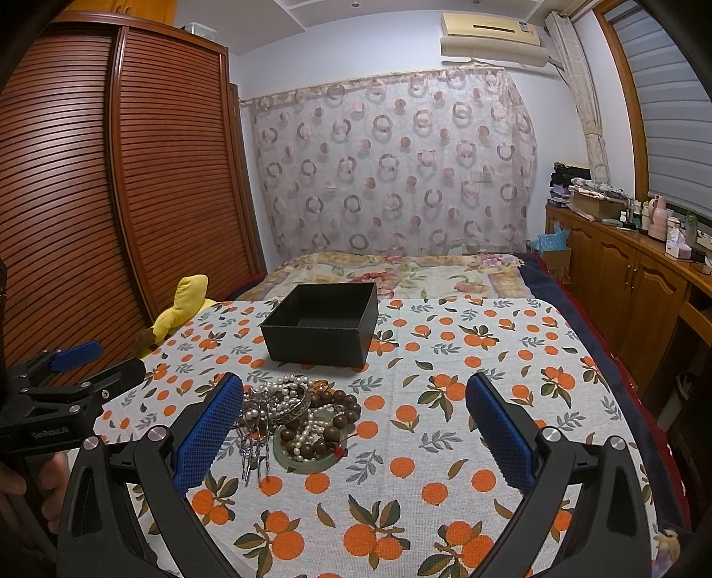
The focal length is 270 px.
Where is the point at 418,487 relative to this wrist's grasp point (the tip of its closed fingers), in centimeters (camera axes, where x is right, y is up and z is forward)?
(5.0, -11.3, 4.8)

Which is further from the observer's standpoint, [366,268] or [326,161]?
[326,161]

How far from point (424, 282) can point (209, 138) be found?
1243 mm

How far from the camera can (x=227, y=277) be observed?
1233 mm

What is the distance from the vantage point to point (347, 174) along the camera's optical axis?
6.643 feet

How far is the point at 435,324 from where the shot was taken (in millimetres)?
387

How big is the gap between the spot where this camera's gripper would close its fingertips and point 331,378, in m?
0.194

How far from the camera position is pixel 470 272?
1.244 m

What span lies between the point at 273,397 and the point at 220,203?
1191 millimetres

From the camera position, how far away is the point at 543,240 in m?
1.506

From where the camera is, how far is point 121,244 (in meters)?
0.666

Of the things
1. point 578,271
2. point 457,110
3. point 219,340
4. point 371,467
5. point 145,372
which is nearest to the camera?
point 145,372

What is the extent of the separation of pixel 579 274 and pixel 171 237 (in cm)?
221.1

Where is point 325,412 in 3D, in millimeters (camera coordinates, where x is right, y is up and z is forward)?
(-28, -109, 250)

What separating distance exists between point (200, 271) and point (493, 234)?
203.0 centimetres

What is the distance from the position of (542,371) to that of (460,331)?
0.431 feet

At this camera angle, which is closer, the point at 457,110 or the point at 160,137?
the point at 160,137

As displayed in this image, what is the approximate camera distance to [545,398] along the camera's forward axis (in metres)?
0.225

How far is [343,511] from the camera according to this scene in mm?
165

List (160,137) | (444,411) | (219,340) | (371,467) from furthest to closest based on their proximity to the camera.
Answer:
(160,137), (219,340), (444,411), (371,467)

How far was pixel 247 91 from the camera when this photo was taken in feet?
5.937

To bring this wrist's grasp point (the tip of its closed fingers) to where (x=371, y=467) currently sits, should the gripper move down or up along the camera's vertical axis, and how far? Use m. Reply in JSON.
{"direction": "down", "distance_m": 0.106}

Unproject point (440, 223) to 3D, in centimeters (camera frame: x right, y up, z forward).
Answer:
(68.1, 60.9, 204.6)

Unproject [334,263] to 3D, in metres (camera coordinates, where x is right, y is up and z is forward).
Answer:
(-0.108, 0.203, 1.511)

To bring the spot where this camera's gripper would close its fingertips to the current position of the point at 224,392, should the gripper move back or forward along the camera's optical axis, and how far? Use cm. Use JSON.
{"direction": "back", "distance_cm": 3.6}

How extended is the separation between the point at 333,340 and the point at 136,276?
0.841 meters

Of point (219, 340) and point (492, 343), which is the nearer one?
point (492, 343)
